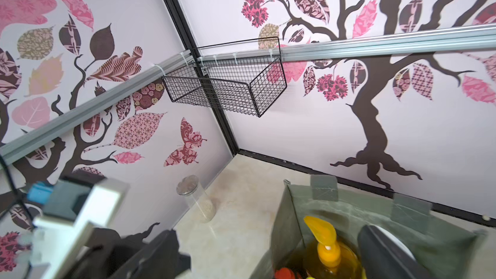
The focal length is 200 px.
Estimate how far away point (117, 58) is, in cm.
55.1
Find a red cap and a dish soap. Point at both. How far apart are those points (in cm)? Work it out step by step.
Red cap: at (285, 276), depth ≈ 30.4 cm
Dish soap: at (332, 264), depth ≈ 30.9 cm
Gap across the image ≈ 7.6 cm
Depth gap = 30.9 - 30.4 = 0.5 cm
Distance = sqrt(gap across the image^2 + depth gap^2) = sqrt(7.6^2 + 0.5^2) = 7.6 cm
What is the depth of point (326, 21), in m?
0.451
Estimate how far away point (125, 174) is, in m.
0.602
